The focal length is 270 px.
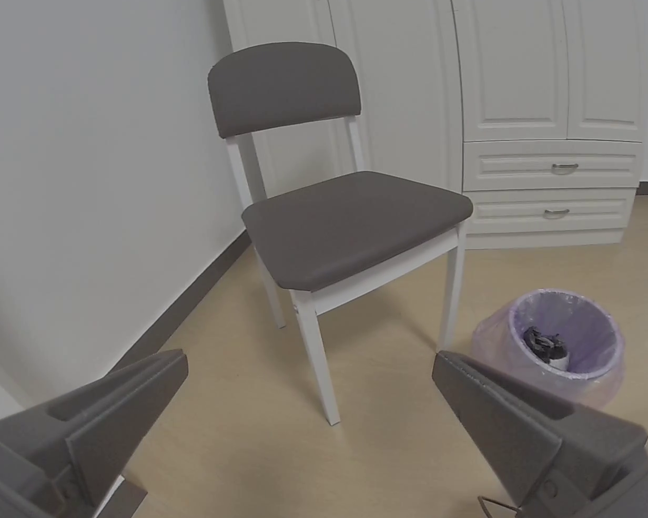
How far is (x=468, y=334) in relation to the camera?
73.9 cm

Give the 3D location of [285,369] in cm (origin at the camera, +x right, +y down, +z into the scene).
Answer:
(-10.5, 31.2, 74.2)

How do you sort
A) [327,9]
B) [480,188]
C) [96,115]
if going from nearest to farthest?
[96,115]
[327,9]
[480,188]

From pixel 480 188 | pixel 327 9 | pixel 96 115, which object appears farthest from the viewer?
pixel 480 188

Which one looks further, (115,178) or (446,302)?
(115,178)

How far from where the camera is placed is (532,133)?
74.6cm

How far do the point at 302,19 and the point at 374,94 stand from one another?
36.7 centimetres

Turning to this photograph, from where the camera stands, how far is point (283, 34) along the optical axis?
0.752 m

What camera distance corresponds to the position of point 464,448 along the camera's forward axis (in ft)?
1.594

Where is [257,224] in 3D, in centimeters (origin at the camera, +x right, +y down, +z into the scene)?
(-12.9, -6.6, 51.6)

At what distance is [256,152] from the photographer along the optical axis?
110.0 cm

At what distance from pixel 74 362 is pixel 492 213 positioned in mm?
1449

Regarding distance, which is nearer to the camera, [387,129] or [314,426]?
[314,426]

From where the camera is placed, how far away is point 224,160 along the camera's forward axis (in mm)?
1176

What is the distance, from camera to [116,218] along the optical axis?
68.2 centimetres

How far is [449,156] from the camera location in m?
0.874

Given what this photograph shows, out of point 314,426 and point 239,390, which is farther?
point 239,390

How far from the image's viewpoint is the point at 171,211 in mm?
899

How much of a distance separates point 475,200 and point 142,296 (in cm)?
122.7

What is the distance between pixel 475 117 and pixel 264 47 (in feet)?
2.322

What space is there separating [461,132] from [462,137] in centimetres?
1.9

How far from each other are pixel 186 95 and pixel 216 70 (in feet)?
1.865

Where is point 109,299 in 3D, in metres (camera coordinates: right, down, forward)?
(-0.626, 0.138, 0.670)
